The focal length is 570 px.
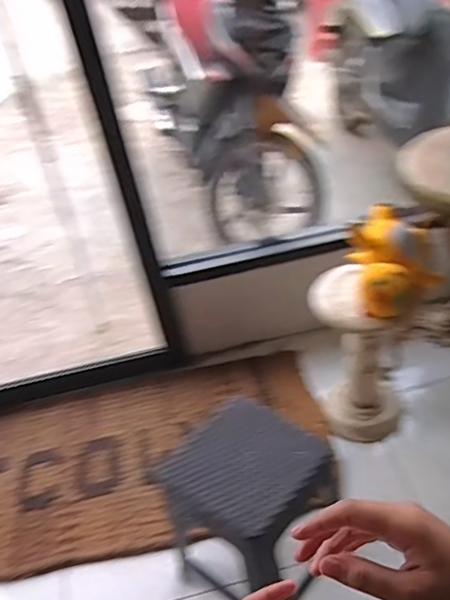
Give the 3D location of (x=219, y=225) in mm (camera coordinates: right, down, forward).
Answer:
(-14, -292, 2559)

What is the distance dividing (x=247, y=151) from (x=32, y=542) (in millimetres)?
1691

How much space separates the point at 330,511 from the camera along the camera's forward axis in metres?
0.330

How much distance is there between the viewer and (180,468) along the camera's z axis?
1146 millimetres

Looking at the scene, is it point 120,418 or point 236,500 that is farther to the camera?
point 120,418

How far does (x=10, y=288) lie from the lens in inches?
104.63

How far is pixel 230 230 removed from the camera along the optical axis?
2521 millimetres

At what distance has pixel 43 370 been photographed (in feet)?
6.668

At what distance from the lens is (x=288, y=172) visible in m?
2.445

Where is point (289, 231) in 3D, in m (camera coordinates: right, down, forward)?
(0.264, -0.256, 2.374)

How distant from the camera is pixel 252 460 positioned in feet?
3.583

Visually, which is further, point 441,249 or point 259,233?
point 259,233

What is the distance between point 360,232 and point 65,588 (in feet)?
3.952

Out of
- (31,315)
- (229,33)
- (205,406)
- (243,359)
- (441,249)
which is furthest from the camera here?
(31,315)

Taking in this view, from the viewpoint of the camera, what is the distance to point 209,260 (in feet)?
6.211

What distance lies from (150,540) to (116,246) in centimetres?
129.8

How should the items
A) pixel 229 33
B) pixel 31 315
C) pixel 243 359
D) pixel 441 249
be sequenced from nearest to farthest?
1. pixel 441 249
2. pixel 243 359
3. pixel 229 33
4. pixel 31 315

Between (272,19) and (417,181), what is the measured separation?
3.743 ft

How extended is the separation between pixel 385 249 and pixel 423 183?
0.173m

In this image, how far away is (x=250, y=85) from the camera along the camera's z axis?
7.848 ft

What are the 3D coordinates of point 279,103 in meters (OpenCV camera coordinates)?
(0.223, -0.723, 2.391)

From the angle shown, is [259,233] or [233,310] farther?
[259,233]

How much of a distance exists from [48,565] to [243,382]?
2.658ft
